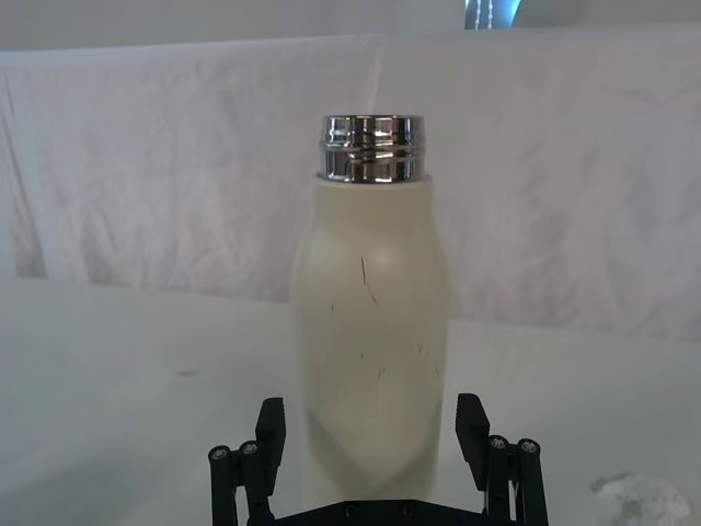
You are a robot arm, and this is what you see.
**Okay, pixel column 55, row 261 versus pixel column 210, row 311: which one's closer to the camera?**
Pixel column 210, row 311.

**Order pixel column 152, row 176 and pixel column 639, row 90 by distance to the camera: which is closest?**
Pixel column 639, row 90.

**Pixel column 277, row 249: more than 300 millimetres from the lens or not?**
Yes.

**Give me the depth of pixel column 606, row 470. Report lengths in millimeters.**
284 millimetres.

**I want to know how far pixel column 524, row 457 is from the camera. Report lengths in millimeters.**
144 millimetres.

